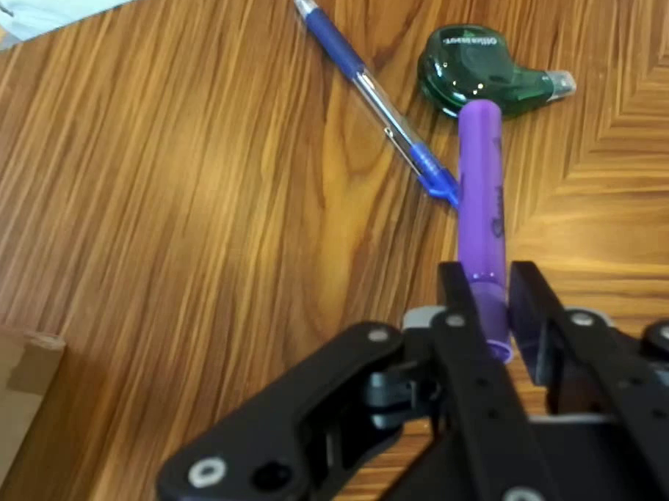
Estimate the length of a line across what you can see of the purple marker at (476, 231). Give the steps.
Physical size ≈ 1.5 cm
Edges: (458, 232), (503, 230)
Size in pixels = sqrt((503 - 458)^2 + (232 - 230)^2) = 45 px
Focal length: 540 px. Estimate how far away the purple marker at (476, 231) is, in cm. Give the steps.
Distance = focal length * physical size / size in pixels = 540 * 1.5 / 45 = 18.0 cm
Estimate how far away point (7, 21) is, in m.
0.246
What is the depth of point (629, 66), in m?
0.304
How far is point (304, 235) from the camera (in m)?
0.238
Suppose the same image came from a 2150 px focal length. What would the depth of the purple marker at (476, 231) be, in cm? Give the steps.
Distance = focal length * physical size / size in pixels = 2150 * 1.5 / 45 = 71.7 cm
